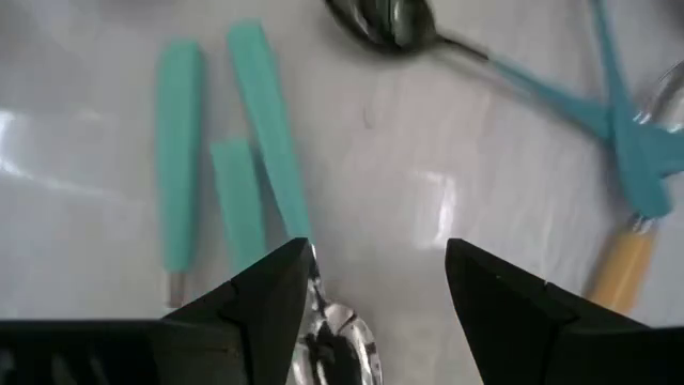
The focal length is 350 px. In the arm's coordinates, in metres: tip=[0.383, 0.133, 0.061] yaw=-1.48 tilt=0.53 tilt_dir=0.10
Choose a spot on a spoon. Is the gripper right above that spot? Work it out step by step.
Spoon: at (384, 22)
Spot straight below the gripper: (368, 253)
Error right in the picture ≈ 0.007 m
Error up in the picture ≈ 0.114 m
Picture right, in the arm's axes = (cos(yaw), sin(yaw)) = (cos(-1.48), sin(-1.48)) = (0.091, -0.996)
Picture up, in the arm's axes = (-sin(yaw), cos(yaw)) = (0.996, 0.091)
Move = error right * picture right + error up * picture up = 0.007 * (0.091, -0.996) + 0.114 * (0.996, 0.091) = (0.114, 0.003) m
New position = tip + move = (0.383, 0.133) + (0.114, 0.003) = (0.497, 0.136) m
Distance to move = sqrt(0.114^2 + 0.003^2) = 0.114 m
Lined up (within 0.02 m)? 0.114 >= 0.02, so no
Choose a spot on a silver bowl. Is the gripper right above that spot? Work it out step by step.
Silver bowl: at (342, 332)
Spot straight below the gripper: (368, 253)
Error right in the picture ≈ -0.012 m
Error up in the picture ≈ -0.035 m
Picture right, in the arm's axes = (cos(yaw), sin(yaw)) = (cos(-1.48), sin(-1.48)) = (0.091, -0.996)
Picture up, in the arm's axes = (-sin(yaw), cos(yaw)) = (0.996, 0.091)
Move = error right * picture right + error up * picture up = -0.012 * (0.091, -0.996) + (-0.035) * (0.996, 0.091) = (-0.036, 0.009) m
New position = tip + move = (0.383, 0.133) + (-0.036, 0.009) = (0.347, 0.142) m
Distance to move = sqrt((-0.036)^2 + 0.009^2) = 0.037 m
Lined up (within 0.02 m)? 0.037 >= 0.02, so no
